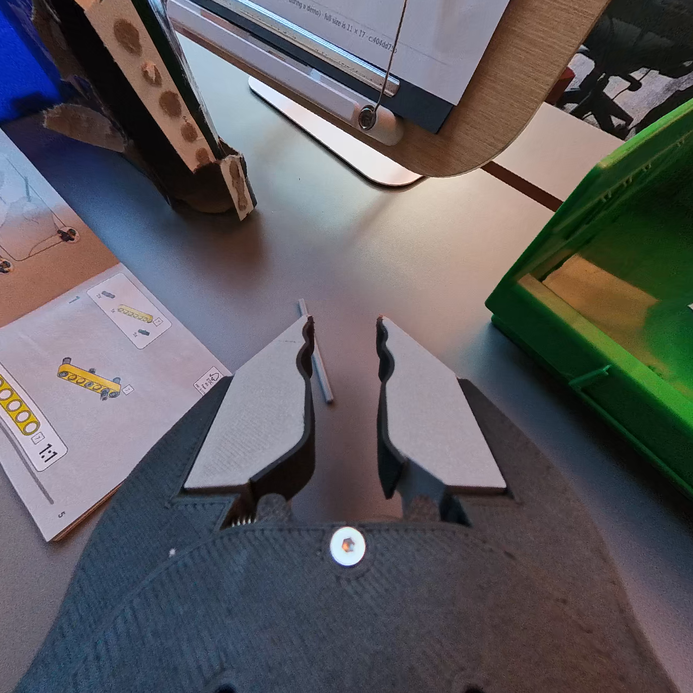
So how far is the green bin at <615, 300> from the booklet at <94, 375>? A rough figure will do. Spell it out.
Thirty-five centimetres

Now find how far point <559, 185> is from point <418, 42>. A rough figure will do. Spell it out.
Twenty centimetres

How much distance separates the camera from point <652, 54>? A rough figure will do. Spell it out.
One hundred eighteen centimetres

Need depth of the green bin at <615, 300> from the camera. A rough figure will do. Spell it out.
Twenty-two centimetres

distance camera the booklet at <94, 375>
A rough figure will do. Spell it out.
Sixteen centimetres

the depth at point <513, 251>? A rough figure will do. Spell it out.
Twenty-three centimetres

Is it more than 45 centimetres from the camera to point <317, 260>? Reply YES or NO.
NO

